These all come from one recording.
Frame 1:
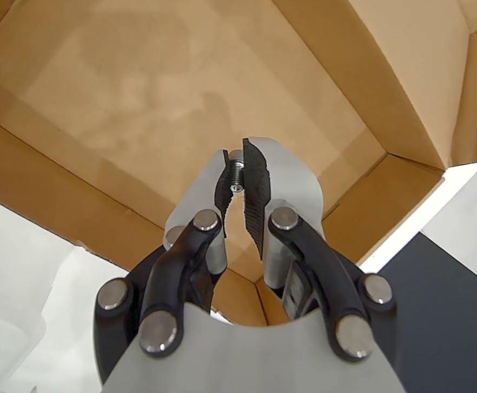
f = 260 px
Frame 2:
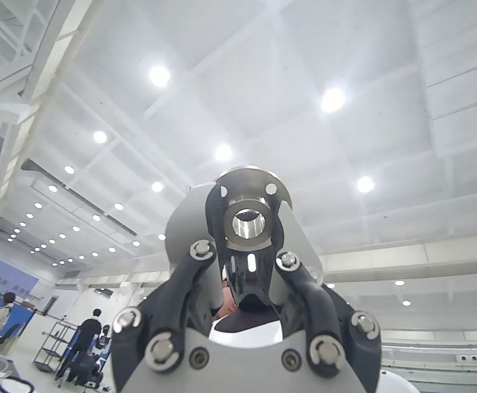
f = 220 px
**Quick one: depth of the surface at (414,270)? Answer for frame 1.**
Roughly 86.0 cm

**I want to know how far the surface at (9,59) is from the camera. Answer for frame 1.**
Roughly 16.7 cm

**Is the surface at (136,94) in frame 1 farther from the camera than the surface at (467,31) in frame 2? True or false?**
False

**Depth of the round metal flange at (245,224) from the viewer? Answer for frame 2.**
Roughly 14.1 cm

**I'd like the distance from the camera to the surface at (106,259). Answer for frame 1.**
Roughly 17.6 cm

